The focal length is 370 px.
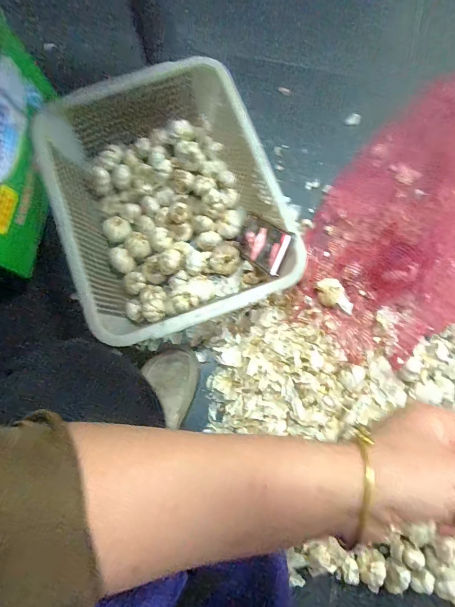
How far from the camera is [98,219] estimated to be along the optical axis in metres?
0.74

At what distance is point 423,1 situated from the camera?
0.82 m

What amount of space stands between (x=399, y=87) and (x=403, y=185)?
0.805 feet

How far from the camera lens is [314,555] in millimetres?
593

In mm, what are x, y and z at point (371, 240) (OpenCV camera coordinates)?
(288, -125, 728)

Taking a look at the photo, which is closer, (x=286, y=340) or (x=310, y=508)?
(x=310, y=508)

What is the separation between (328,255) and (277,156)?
248 mm

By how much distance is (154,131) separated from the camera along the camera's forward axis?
76.0cm

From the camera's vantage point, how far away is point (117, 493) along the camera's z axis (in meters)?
0.17

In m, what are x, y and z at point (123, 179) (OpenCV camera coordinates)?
(-0.209, -0.249, 0.734)

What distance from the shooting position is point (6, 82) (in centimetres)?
59.2

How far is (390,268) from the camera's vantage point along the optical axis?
0.67 m

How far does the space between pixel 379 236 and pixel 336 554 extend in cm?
57.3

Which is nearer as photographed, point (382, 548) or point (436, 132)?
point (382, 548)

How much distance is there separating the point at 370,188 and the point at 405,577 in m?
0.71

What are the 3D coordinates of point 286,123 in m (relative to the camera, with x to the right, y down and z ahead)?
(0.130, -0.394, 0.800)

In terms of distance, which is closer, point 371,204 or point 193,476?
point 193,476

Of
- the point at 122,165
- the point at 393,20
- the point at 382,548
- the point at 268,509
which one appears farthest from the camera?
the point at 393,20

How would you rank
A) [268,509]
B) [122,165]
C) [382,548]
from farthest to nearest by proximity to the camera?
[122,165]
[382,548]
[268,509]

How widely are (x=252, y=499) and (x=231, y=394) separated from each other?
1.553 ft

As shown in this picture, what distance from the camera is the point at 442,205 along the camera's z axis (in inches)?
28.52

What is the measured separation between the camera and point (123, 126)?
2.440 feet

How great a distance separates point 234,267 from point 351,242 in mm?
242
